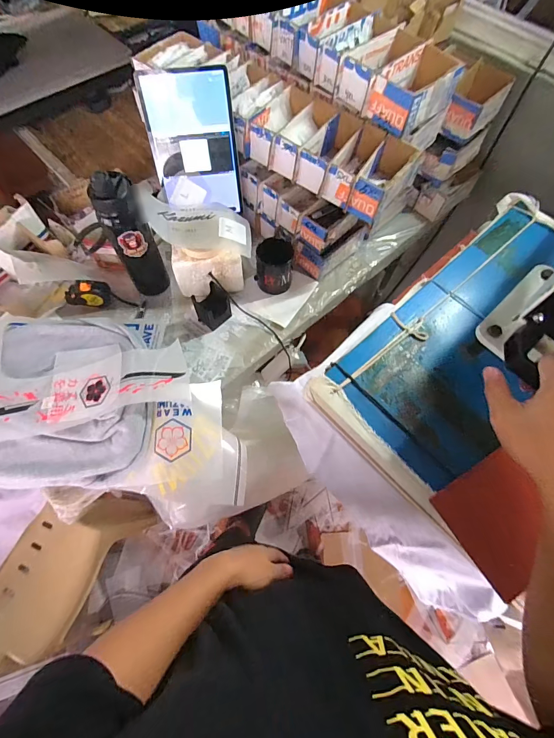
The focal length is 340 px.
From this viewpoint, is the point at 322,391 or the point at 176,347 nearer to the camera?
the point at 322,391

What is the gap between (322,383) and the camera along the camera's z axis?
0.503 m

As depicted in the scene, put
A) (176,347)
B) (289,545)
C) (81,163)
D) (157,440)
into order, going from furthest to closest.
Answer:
(289,545), (81,163), (176,347), (157,440)

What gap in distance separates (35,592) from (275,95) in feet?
4.047

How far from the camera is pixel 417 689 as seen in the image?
239mm

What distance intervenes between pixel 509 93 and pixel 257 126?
1.928ft

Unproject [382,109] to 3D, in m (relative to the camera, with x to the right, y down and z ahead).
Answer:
(0.201, -0.492, 0.652)

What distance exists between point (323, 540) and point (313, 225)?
1.072m

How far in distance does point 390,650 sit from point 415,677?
3.6 centimetres

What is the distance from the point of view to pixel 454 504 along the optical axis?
435 millimetres

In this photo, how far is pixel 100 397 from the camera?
1.797ft

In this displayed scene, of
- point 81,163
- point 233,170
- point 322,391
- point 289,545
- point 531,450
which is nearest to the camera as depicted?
point 531,450

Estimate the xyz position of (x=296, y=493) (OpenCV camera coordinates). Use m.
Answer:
(0.072, 0.471, 1.298)

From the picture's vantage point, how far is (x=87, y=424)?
0.548 meters

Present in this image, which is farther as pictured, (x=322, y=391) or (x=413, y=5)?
(x=413, y=5)

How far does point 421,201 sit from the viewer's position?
0.875m

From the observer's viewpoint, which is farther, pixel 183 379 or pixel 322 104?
pixel 322 104

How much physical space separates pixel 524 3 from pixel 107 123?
1.310m

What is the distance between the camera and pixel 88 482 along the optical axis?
560mm

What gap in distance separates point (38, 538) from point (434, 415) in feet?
3.155

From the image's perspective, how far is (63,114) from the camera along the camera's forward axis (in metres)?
1.079

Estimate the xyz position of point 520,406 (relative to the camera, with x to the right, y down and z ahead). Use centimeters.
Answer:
(21.6, 3.3, 30.6)

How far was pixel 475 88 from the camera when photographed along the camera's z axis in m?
0.802
